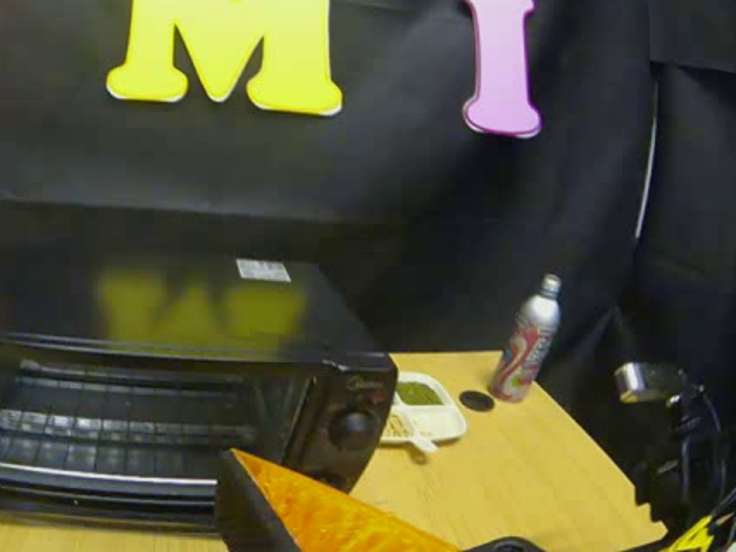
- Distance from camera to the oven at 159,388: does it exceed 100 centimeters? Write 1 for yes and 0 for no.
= 0
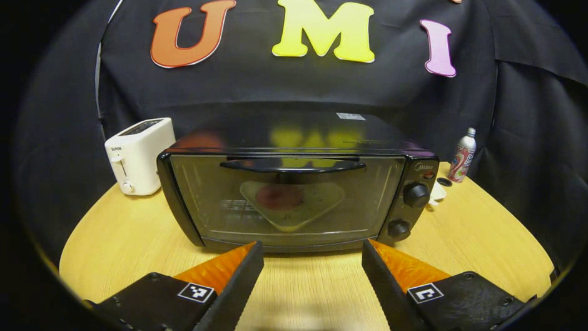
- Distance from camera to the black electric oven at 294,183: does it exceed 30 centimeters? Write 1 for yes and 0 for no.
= 0
